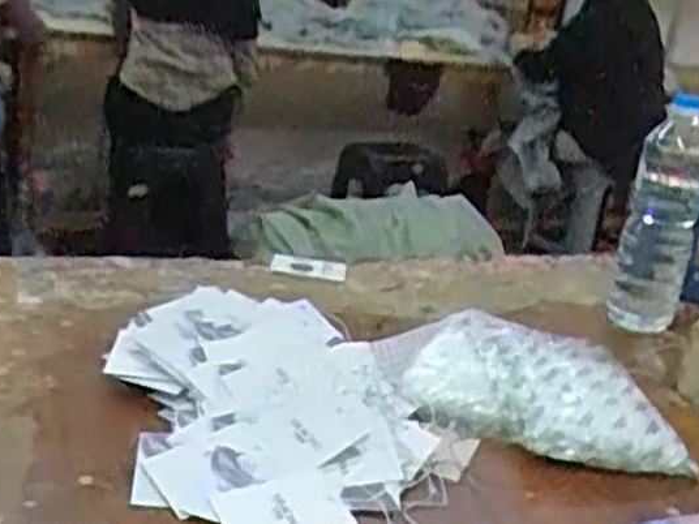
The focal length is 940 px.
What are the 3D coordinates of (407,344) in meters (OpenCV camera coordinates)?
(0.059, 0.084, 0.957)

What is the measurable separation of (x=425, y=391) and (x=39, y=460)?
0.33 meters

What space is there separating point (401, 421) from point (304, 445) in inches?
3.76

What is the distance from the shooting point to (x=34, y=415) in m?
0.76

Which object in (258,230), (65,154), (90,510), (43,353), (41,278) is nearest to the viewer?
(90,510)

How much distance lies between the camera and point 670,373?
96.5 cm

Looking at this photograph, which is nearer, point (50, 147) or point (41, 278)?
point (41, 278)

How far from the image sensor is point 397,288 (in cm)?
112.8

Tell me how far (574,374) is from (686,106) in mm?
355

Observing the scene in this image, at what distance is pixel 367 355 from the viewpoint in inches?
33.47

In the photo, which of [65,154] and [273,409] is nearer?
[273,409]

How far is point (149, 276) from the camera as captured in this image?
1.06 metres

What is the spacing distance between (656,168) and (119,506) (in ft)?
2.27

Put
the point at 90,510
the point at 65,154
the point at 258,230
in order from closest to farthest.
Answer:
1. the point at 90,510
2. the point at 258,230
3. the point at 65,154

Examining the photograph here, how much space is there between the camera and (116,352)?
2.748ft

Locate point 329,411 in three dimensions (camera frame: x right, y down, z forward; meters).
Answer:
(-0.016, 0.118, 0.748)

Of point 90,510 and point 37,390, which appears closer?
point 90,510

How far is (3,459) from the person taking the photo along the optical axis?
0.70m

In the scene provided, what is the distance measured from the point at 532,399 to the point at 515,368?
38 millimetres

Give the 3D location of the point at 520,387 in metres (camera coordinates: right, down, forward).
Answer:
(0.151, 0.111, 0.832)

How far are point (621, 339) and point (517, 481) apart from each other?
40.5 cm

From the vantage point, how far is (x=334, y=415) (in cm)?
74.7

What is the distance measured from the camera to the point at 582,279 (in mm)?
1242
